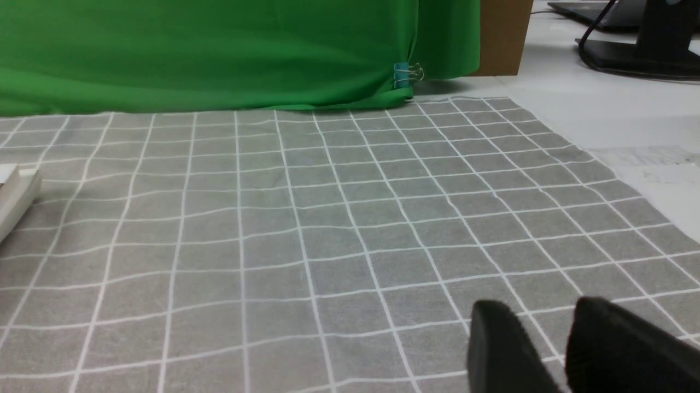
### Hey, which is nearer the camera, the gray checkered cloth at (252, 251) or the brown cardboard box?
The gray checkered cloth, I think.

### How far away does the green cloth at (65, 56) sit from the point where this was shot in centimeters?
The green cloth at (65, 56) sits about 54.6 centimeters away.

